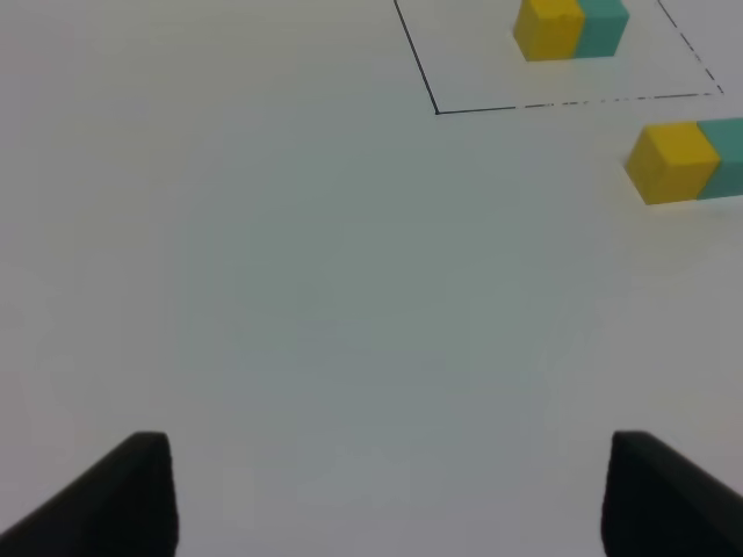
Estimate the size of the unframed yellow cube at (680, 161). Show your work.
Real span ≈ 5.9 cm
Endpoints: (626, 167), (719, 157)
Apparent span = √((719 − 626)² + (167 − 157)²) = 94 px
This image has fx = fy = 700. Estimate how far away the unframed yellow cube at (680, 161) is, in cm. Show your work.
Distance = focal length × real span ÷ apparent span = 700 × 5.9 ÷ 94 = 43.9 cm
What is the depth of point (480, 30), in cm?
58.3
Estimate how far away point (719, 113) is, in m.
0.535
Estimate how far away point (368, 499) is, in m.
0.342
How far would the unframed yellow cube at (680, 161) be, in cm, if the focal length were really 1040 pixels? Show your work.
Distance = focal length × real span ÷ apparent span = 1040 × 5.9 ÷ 94 = 65.3 cm
